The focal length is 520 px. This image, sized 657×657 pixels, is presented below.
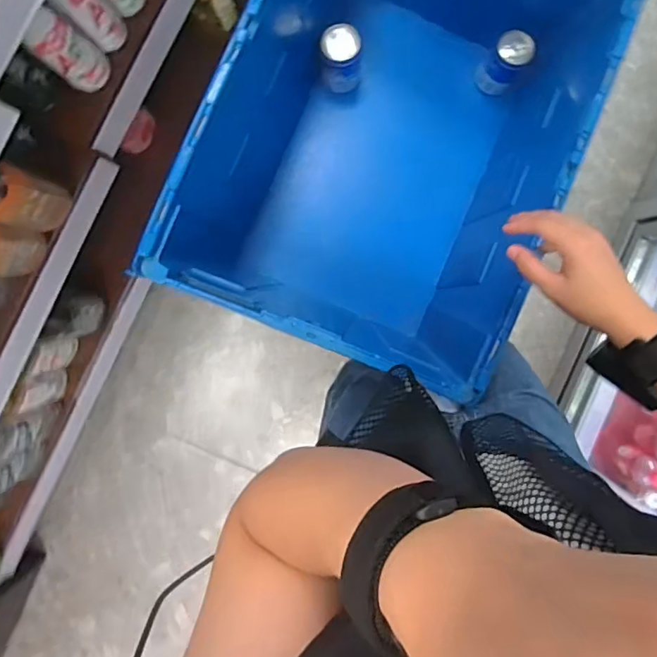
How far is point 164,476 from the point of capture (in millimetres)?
1353

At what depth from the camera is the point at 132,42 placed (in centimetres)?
81.6

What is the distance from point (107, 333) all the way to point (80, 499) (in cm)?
42.9

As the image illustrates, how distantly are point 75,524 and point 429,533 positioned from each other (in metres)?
1.408

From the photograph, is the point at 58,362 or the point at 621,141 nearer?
the point at 58,362

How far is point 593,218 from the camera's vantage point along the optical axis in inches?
49.37

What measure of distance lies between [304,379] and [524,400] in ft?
2.401

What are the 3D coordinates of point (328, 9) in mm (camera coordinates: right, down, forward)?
(1, -463, 706)

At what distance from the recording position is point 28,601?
4.514 ft

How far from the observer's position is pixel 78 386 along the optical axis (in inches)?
46.95

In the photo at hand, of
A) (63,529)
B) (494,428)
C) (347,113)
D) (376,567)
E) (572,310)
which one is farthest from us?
(63,529)

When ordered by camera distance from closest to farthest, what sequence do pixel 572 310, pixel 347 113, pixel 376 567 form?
pixel 376 567 < pixel 572 310 < pixel 347 113

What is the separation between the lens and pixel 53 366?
1081 millimetres

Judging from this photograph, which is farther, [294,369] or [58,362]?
[294,369]

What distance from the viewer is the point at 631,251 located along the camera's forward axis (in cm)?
108.1

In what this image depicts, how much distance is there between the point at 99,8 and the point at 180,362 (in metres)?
0.787

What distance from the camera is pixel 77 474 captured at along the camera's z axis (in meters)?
1.308

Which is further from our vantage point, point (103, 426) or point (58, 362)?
point (103, 426)

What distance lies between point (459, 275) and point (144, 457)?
90.6 cm

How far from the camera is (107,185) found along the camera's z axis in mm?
901

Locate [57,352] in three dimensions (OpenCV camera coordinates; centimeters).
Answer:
(-50.3, 3.7, 106.5)

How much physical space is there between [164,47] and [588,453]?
1.148 metres

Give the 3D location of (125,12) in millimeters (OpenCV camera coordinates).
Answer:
(-307, -489, 790)
